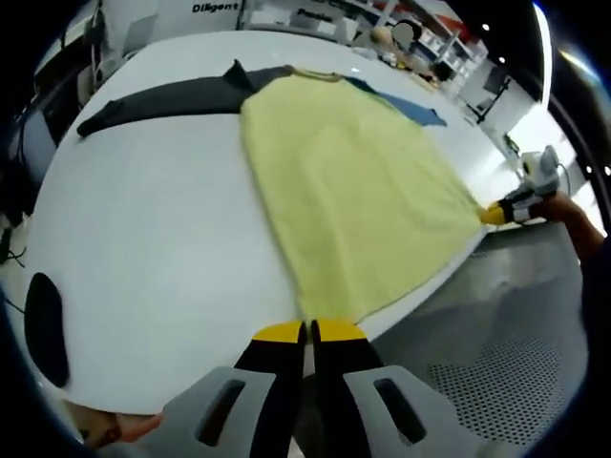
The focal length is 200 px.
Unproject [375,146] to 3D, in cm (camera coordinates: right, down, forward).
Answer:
(8.7, -10.8, 24.3)

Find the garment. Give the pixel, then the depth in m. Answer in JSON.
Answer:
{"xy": [353, 200], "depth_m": 0.183}

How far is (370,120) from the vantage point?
278mm

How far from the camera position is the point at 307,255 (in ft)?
0.480

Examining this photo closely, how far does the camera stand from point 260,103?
218mm

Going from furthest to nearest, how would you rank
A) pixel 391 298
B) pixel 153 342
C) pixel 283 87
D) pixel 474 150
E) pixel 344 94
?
pixel 474 150, pixel 344 94, pixel 283 87, pixel 391 298, pixel 153 342

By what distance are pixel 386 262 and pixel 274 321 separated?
103 millimetres

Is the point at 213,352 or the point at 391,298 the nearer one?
the point at 213,352

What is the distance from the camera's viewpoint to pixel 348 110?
27.3cm

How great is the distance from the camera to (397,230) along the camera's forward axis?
0.185 m

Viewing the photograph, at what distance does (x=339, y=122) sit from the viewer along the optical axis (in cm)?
24.4

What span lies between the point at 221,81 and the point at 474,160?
26.33 inches

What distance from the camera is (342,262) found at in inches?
5.80

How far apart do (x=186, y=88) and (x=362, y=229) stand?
0.319 m

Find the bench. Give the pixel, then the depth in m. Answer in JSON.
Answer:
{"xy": [143, 248], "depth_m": 0.111}

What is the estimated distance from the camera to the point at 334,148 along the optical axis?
0.212m

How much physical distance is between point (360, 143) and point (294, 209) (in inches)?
5.50

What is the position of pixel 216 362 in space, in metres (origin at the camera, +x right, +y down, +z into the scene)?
(-0.057, 0.082, 0.095)

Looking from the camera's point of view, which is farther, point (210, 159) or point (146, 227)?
point (210, 159)
